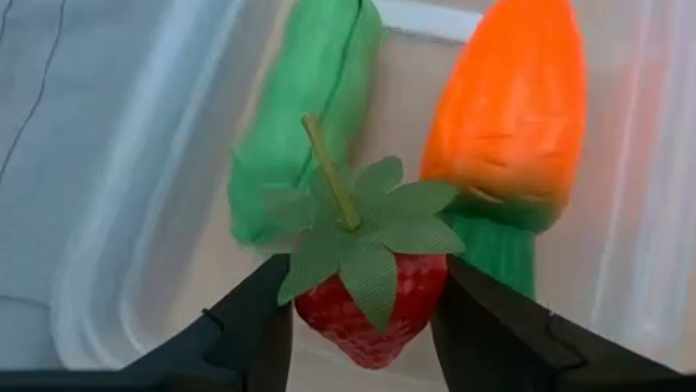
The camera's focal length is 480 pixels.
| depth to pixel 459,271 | 9 cm. |
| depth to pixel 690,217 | 14 cm. |
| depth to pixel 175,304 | 16 cm. |
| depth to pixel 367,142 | 16 cm. |
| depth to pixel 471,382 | 8 cm. |
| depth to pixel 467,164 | 12 cm. |
